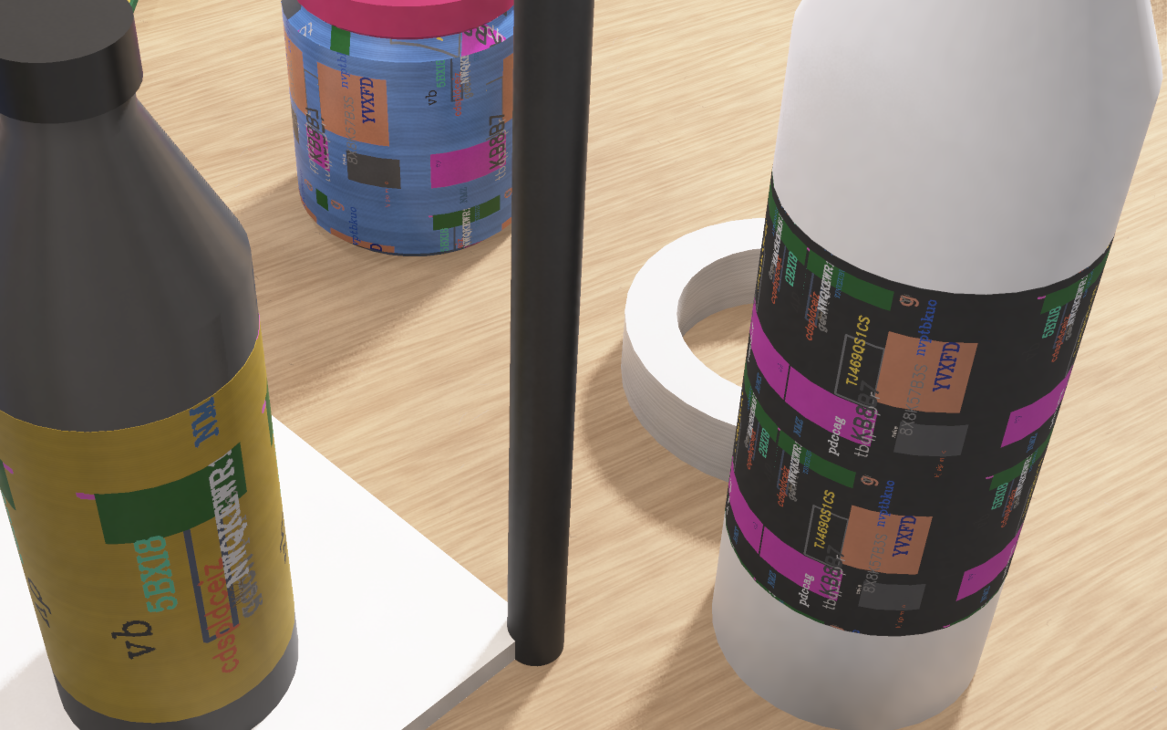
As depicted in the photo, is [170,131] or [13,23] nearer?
[13,23]

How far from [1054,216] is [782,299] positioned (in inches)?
2.56

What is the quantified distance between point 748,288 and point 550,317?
8.24 inches

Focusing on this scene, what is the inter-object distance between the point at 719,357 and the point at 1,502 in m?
0.23

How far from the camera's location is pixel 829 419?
0.37 meters

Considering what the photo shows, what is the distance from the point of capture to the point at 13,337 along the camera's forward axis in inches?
12.73

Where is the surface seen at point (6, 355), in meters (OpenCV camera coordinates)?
(-0.114, -0.002, 0.325)

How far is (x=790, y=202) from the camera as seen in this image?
35.2 centimetres

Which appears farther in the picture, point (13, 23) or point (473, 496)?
point (473, 496)

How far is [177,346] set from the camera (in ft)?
1.08

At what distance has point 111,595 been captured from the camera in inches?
14.56

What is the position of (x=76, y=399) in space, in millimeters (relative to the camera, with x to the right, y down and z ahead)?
(-102, 7, 330)

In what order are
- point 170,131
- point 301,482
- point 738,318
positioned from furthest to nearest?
point 170,131, point 738,318, point 301,482

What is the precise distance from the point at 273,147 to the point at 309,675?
0.26m

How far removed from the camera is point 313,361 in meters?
0.54

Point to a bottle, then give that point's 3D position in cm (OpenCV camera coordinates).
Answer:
(132, 395), at (-9.1, 0.6, 33.2)

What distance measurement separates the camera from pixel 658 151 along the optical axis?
2.083 feet

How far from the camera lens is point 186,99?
2.131 ft
